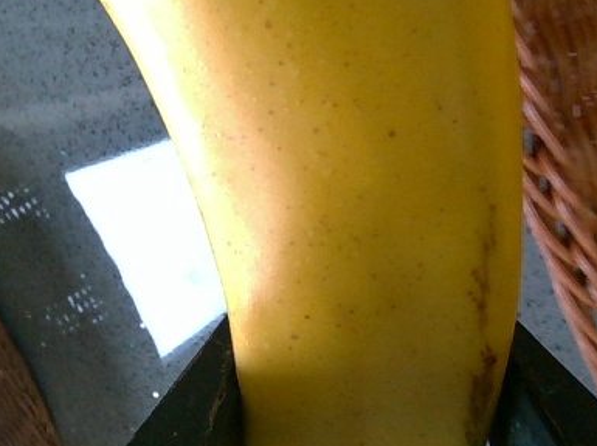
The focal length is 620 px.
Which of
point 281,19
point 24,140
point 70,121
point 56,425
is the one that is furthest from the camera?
point 56,425

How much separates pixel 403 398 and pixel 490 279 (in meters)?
0.019

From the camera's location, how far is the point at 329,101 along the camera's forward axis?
0.064 metres

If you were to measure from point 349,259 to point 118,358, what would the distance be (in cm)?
34.0

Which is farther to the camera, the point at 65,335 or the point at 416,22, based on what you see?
the point at 65,335

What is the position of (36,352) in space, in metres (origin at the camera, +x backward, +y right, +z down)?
(-0.426, -0.177, 0.087)

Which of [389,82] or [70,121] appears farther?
[70,121]

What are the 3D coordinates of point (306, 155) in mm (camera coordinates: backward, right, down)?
(-67, 1, -7)

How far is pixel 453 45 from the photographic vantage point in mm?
64

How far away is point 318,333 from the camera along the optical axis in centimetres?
7.5

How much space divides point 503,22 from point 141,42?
1.62 inches

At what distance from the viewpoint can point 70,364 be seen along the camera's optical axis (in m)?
0.410

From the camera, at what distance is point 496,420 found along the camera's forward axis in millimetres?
93

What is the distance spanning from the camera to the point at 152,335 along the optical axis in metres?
0.358

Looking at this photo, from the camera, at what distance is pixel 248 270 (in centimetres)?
7.6

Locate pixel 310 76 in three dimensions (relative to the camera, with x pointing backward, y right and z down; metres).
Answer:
(-0.064, 0.001, -0.015)

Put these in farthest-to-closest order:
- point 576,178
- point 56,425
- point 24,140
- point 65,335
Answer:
point 56,425 → point 65,335 → point 24,140 → point 576,178

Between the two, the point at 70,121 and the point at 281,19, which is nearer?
the point at 281,19

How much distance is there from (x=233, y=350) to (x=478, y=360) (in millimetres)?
33

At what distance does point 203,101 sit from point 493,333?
1.80 inches

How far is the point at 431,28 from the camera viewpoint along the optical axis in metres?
0.063

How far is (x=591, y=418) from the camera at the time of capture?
7.4cm
